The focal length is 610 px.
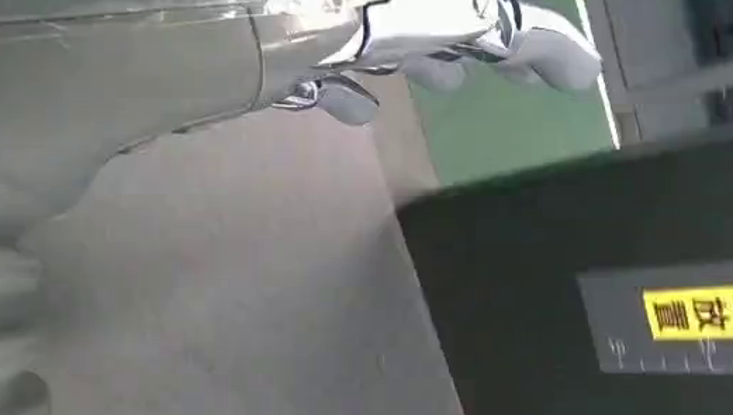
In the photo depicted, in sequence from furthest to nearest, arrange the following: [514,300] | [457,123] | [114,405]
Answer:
[457,123] > [514,300] > [114,405]

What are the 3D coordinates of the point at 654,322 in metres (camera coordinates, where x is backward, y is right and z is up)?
(-0.230, 0.118, -0.047)

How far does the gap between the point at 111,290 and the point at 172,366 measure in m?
0.033

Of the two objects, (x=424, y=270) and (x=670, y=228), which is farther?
(x=424, y=270)

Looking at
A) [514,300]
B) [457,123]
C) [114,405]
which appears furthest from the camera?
[457,123]

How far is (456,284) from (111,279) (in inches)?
6.11

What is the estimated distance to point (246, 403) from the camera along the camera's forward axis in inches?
9.06

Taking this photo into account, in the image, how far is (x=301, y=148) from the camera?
10.68 inches

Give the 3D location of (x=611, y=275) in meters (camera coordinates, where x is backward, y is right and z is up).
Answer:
(-0.238, 0.102, -0.028)

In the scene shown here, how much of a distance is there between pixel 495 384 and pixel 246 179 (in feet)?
0.517

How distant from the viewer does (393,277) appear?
0.985 ft

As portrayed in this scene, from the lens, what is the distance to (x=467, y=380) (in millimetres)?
308

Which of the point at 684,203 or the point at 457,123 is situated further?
the point at 457,123

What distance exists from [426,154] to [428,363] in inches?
4.55

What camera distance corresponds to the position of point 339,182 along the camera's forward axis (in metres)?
0.284

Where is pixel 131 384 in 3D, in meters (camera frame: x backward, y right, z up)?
(-0.202, -0.074, -0.057)

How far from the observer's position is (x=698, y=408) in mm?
227

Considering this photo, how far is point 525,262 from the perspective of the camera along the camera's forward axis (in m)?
0.264

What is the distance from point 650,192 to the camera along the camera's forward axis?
21.8 centimetres

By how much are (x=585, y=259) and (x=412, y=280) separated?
0.096 m

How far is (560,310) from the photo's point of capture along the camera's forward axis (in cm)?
25.8

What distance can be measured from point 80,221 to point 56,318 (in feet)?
0.099

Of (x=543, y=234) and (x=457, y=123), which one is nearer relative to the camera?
(x=543, y=234)
